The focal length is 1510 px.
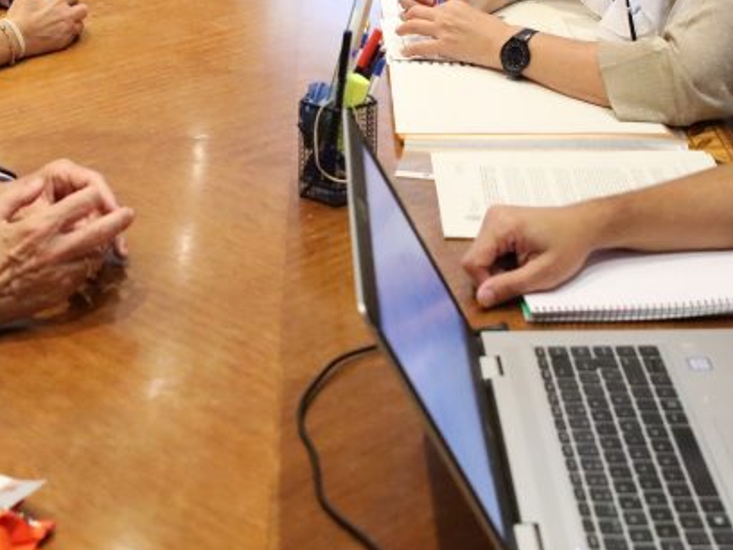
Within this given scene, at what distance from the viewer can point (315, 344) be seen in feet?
4.58

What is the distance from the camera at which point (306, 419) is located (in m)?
1.27

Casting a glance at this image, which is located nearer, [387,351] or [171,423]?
[387,351]

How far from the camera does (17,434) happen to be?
4.12ft

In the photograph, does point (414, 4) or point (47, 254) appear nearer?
point (47, 254)

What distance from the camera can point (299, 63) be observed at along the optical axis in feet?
7.04

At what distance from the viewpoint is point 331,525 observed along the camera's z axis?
3.72 feet

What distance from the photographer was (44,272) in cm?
143

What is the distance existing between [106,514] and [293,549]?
15 centimetres

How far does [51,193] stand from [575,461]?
68 cm

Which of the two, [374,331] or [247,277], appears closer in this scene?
[374,331]

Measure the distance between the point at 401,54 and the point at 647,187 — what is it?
2.04 feet

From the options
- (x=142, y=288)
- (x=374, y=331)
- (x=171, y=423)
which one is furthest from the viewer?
(x=142, y=288)

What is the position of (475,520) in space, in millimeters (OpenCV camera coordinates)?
(81, 183, 1132)

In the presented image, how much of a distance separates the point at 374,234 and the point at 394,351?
128mm

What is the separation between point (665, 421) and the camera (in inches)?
47.5

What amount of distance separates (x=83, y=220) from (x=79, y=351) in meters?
0.16

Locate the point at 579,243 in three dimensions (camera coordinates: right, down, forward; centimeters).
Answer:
(21, -3, 146)

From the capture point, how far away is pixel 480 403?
3.92ft

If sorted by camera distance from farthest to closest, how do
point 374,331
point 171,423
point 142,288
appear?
point 142,288 > point 171,423 > point 374,331

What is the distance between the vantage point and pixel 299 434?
1249 mm

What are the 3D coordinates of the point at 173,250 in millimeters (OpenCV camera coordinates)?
(-203, -26, 1585)

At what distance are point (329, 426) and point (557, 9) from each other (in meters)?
1.24
